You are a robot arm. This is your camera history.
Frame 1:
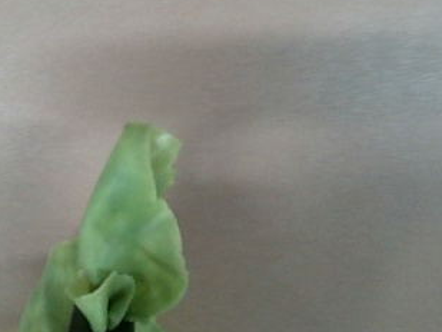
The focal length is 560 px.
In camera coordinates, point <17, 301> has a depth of 20 cm.
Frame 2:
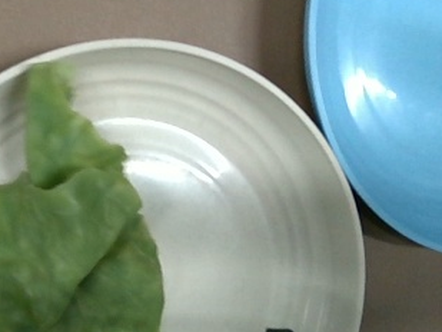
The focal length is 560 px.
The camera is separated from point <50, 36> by 21 cm.
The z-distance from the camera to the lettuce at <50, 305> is 19 cm.
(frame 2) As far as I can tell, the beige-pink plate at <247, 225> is 24 cm from the camera.
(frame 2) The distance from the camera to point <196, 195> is 23 cm.
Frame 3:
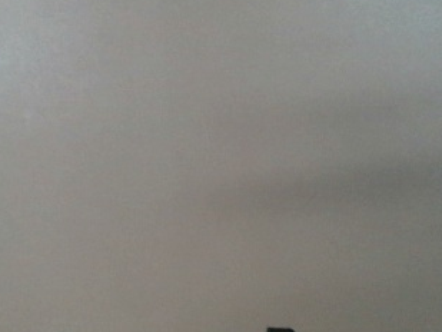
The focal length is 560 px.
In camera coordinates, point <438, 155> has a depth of 61 cm.
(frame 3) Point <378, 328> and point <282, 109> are 26 cm apart.
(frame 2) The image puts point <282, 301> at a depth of 25 cm.
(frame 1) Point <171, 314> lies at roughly 21 cm from the camera.
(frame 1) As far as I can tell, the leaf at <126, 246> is 15 cm from the camera.
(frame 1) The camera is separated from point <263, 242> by 22 cm.
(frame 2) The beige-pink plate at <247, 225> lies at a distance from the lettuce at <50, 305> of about 9 cm.
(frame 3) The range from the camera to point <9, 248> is 58 cm.
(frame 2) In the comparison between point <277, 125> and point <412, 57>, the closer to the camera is point <277, 125>.
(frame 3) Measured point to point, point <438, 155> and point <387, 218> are 8 cm apart.
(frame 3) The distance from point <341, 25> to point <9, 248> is 42 cm.
